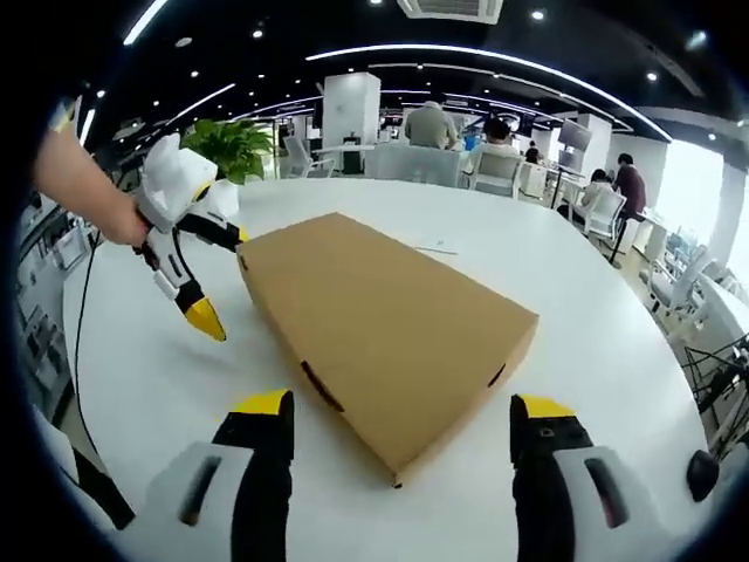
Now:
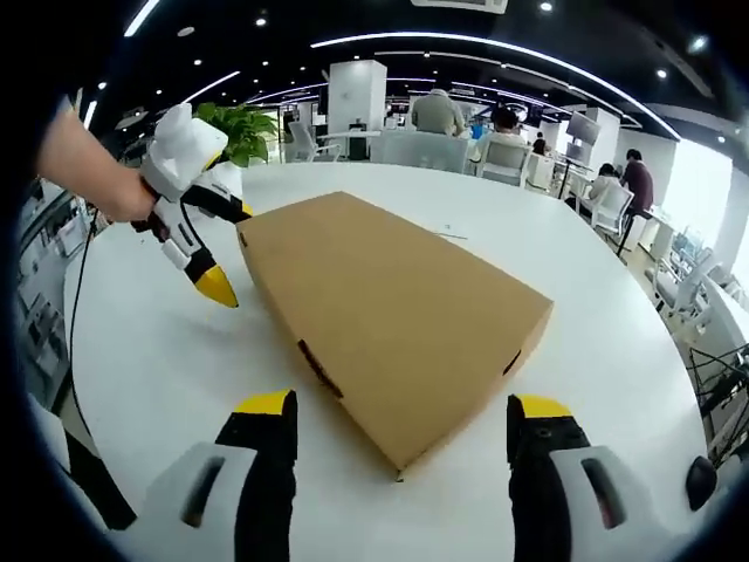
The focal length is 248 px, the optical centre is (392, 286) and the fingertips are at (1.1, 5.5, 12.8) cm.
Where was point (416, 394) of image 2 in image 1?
[407, 405]
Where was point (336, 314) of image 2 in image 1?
[334, 335]
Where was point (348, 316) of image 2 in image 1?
[345, 337]
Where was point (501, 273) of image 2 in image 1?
[487, 290]
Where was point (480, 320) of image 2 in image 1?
[466, 337]
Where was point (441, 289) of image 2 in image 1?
[431, 309]
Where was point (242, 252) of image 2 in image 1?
[242, 275]
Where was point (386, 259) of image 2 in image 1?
[380, 281]
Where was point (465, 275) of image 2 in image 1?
[453, 295]
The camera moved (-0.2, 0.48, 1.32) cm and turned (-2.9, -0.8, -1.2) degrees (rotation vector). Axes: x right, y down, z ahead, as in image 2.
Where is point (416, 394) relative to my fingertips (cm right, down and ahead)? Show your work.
In image 1: (407, 405)
Lens distortion: small
With the camera's turn undone = (407, 405) rotated by (2.9, 0.8, 1.2) degrees = (408, 390)
Disparity in x = 408 − 416 = -8 px, too small to triangulate
Depth by eye ≈ 10.1 cm
Right of the camera ≈ 1.0 cm
Down from the camera ≈ 4.7 cm
From the fingertips = (right, down, depth) − fingertips = (1.0, 4.7, 10.1) − (1.1, 5.5, 12.8) = (-0.1, -0.8, -2.7) cm
Between the fingers? maybe
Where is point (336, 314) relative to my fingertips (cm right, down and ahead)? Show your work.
In image 1: (334, 335)
Lens distortion: small
With the camera's turn undone = (334, 335) rotated by (2.9, 0.8, 1.2) degrees = (337, 321)
Disparity in y = 321 − 314 = 7 px, too small to triangulate
Depth by eye ≈ 13.8 cm
Right of the camera = (x − centre x) × depth / focal length = (336 − 392) × 13.8 / 248 = -3.1 cm
Down from the camera = (y − centre y) × depth / focal length = (314 − 286) × 13.8 / 248 = 1.6 cm
From the fingertips = (right, down, depth) − fingertips = (-3.1, 1.6, 13.8) − (1.1, 5.5, 12.8) = (-4.2, -3.9, 1.0) cm
Between the fingers? no
